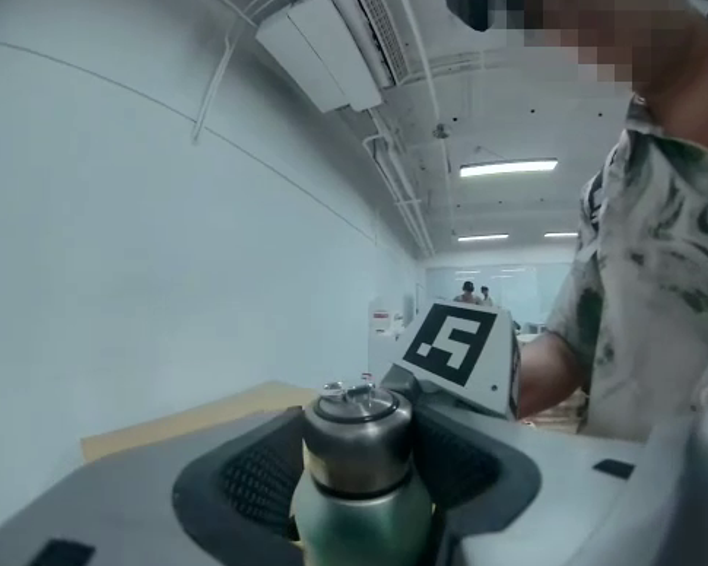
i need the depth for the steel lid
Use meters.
I'd estimate 0.08 metres.

